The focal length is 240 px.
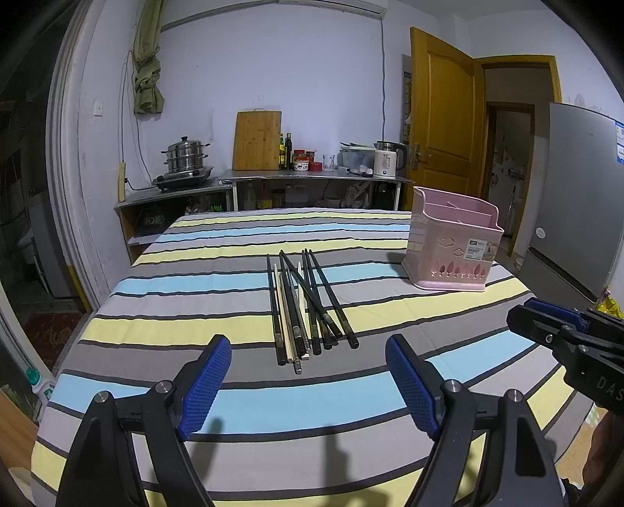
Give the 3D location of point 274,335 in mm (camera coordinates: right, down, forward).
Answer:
(-37, 67, 251)

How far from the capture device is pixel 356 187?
1.541 meters

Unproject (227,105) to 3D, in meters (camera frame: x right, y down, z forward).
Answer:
(-0.569, -1.163, 1.305)

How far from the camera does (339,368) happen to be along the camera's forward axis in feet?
0.709

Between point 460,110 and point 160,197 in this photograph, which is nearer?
point 160,197

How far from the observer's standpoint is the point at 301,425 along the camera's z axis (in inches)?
6.44

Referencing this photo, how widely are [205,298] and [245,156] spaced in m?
1.466

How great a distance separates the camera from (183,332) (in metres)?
0.245

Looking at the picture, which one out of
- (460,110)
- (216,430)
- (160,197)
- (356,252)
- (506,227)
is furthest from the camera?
(506,227)

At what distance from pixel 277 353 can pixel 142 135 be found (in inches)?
74.25

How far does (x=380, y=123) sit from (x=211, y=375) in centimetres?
200.6

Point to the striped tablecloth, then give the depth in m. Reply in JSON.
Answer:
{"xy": [176, 312], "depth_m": 0.272}

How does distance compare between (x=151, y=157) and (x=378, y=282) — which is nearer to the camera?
(x=378, y=282)

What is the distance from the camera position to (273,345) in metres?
0.240

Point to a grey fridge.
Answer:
[581, 211]

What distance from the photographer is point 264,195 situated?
156.0 centimetres

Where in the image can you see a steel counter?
(312,178)

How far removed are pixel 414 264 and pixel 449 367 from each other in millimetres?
187

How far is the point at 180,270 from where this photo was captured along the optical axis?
361mm

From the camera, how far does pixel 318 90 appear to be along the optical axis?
1369 mm

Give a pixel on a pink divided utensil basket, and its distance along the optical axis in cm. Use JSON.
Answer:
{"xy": [452, 246], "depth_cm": 30.3}
